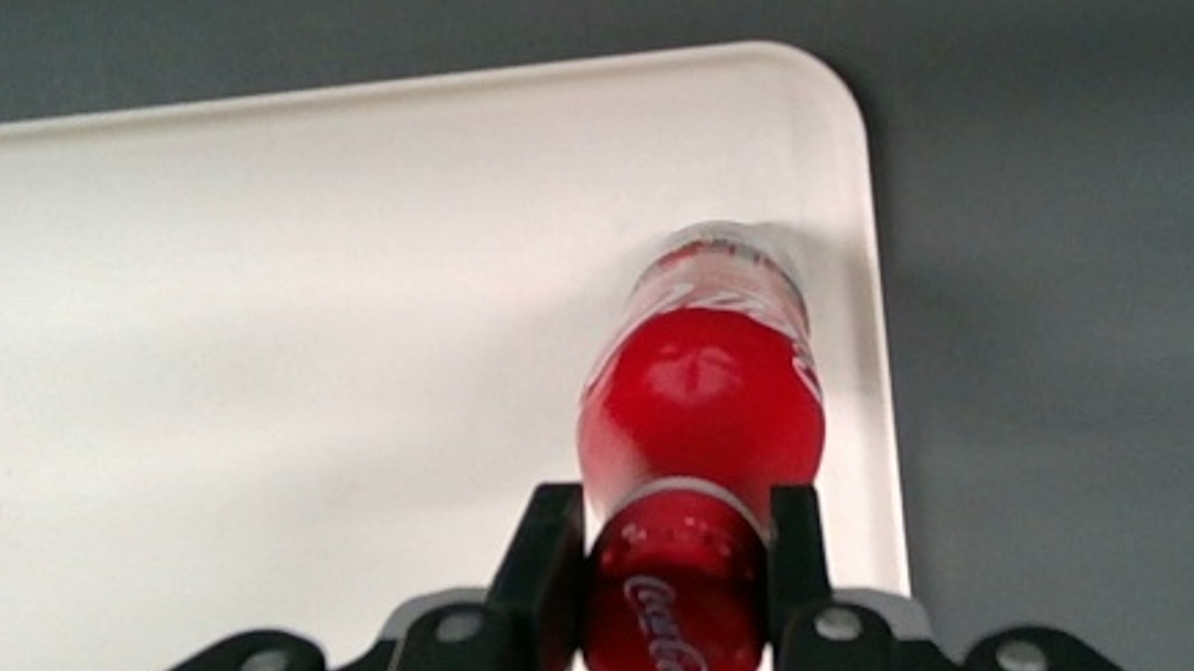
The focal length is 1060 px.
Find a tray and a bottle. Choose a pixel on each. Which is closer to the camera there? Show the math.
Tray: pixel (199, 372), depth ≈ 35.5 cm
Bottle: pixel (700, 405), depth ≈ 18.3 cm
Depths: 18.3 < 35.5
Closer to the camera: bottle
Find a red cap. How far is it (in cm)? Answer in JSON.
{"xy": [675, 570], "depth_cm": 13.7}
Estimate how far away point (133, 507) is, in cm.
35.7
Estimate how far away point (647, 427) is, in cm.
18.0
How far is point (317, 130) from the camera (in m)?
0.351
